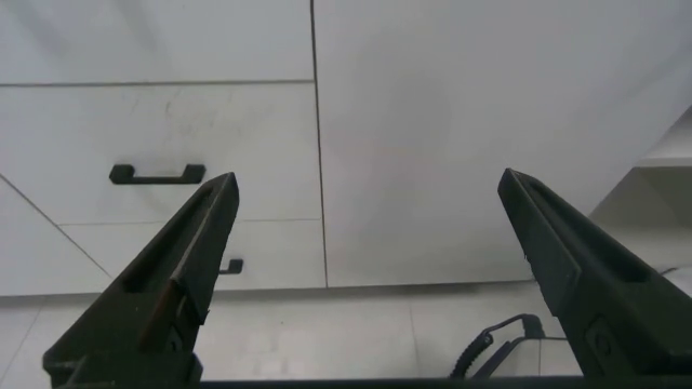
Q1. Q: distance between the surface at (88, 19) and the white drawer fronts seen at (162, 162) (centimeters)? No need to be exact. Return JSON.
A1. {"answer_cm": 16}

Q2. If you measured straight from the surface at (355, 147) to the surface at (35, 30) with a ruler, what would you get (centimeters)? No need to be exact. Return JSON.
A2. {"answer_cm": 30}

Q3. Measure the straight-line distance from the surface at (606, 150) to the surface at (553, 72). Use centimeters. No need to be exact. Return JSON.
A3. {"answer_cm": 15}

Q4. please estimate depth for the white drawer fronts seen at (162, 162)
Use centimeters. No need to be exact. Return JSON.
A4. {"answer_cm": 40}

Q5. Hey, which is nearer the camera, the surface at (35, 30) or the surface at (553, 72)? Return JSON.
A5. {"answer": "surface at (35, 30)"}

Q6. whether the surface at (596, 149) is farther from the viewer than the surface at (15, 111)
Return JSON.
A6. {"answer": true}

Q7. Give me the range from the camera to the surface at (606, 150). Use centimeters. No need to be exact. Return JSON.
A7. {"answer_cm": 42}

